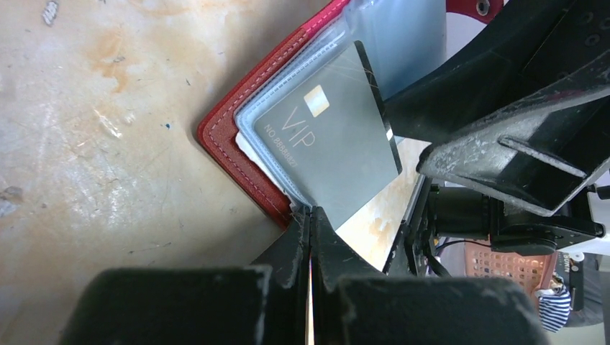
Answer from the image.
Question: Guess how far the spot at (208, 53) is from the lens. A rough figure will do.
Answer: 11cm

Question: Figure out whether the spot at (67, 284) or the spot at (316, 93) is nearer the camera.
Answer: The spot at (67, 284)

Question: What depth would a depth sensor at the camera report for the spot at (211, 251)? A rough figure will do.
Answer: 11cm

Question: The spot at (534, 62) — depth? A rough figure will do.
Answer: 16cm

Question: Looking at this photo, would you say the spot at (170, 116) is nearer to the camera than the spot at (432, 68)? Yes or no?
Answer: Yes

